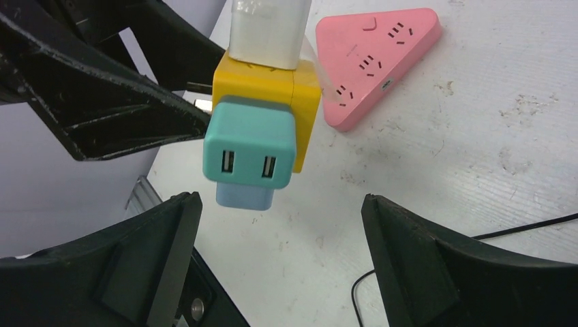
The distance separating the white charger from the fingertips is 9.5 cm.
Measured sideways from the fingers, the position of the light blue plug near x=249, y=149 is 1.2 cm to the left.
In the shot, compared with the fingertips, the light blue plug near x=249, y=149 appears higher.
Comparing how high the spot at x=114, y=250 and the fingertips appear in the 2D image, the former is lower.
